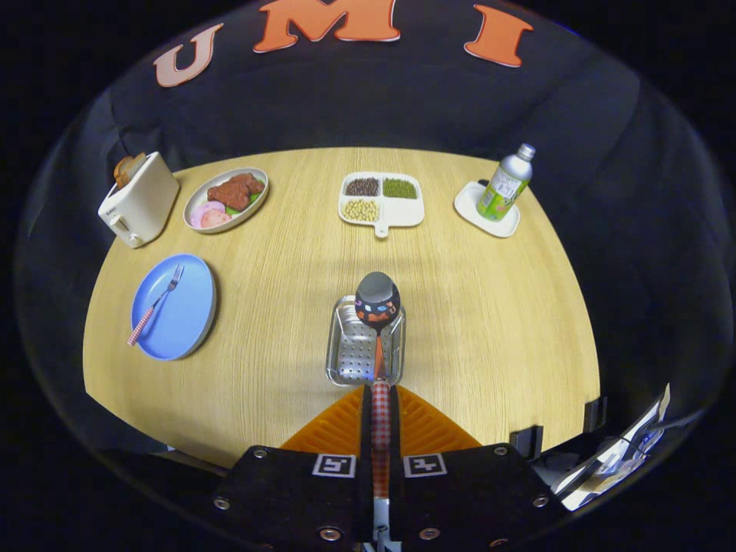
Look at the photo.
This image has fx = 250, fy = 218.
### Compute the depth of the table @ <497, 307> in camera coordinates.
337 mm

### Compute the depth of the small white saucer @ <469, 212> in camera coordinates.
426 mm

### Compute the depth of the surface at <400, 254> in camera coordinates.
386 mm

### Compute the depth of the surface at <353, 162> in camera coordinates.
522 mm

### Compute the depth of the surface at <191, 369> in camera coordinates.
285 mm

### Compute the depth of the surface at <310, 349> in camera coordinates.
309 mm

